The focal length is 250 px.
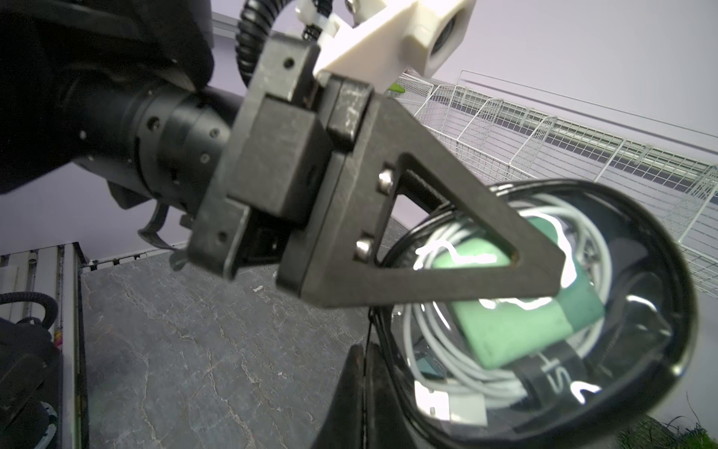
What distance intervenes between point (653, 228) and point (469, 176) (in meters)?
0.06

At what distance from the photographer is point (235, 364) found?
1.217ft

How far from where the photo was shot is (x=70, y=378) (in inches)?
12.21

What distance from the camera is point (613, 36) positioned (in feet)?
1.38

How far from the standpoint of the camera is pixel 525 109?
0.53m

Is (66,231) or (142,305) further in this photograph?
(66,231)

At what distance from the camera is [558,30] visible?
1.544 ft

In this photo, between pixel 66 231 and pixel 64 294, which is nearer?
pixel 64 294

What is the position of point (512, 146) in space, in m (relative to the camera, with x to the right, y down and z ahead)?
(0.339, -0.150, 0.563)

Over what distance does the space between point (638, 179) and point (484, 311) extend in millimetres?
573

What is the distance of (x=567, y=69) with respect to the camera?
47.1 centimetres

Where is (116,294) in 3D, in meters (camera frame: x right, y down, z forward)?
(-0.403, 0.117, 0.413)

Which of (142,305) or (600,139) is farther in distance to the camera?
(600,139)

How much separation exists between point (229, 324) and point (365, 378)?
0.42 m

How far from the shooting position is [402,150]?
0.07m

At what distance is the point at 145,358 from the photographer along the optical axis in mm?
350

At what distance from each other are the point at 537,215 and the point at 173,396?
0.44 metres

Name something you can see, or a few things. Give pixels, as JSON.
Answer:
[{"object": "green charger block", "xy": [516, 330]}, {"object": "coiled white cable", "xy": [466, 373]}]
